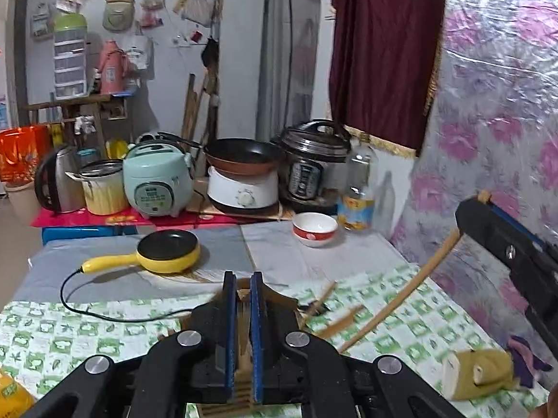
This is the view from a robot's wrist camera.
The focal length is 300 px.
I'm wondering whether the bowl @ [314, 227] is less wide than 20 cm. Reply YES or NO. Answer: YES
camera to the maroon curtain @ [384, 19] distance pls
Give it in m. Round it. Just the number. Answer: 0.72
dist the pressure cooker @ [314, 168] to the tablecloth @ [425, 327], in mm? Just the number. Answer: 571
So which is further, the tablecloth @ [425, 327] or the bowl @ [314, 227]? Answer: bowl
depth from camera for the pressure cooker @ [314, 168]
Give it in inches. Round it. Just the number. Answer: 35
